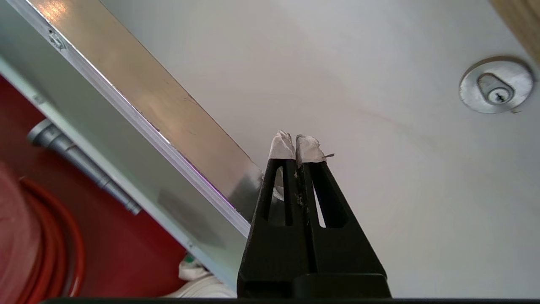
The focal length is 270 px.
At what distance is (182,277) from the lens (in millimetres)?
680

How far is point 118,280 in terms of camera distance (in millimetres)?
674

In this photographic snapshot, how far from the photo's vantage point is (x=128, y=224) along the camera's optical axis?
72.2 centimetres

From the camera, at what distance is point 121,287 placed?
0.67 metres

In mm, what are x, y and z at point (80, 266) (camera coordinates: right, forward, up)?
(-427, 608, -255)

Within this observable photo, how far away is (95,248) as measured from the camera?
65.8 centimetres

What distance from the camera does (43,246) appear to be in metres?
0.53

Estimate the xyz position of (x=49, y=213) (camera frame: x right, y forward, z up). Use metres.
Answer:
(-0.441, 0.538, -0.120)

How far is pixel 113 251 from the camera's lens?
2.254 ft

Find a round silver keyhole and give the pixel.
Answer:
(497,85)

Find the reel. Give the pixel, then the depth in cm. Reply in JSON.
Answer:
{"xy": [25, 236], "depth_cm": 49.8}

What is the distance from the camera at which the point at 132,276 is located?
69.2 centimetres
